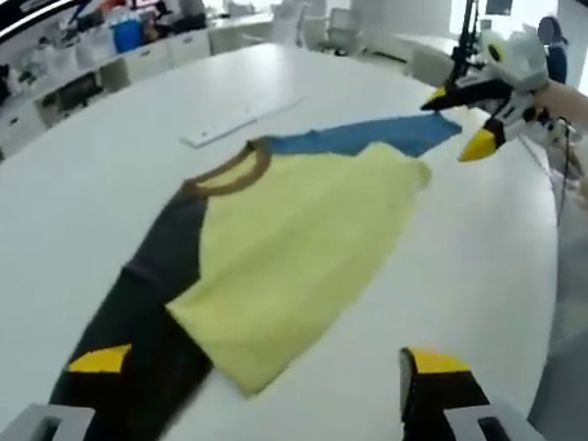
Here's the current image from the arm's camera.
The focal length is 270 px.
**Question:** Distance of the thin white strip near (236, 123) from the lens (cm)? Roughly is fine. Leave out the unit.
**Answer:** 48

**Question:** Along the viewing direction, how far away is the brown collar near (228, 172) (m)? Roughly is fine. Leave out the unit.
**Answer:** 0.37

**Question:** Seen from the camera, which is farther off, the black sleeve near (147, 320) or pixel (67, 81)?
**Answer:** pixel (67, 81)

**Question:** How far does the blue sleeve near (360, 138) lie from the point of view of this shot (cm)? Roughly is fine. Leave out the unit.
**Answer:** 44

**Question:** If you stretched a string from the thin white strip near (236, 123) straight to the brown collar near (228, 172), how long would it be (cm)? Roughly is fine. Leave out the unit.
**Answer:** 16

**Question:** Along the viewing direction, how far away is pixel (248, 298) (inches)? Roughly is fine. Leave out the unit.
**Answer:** 9

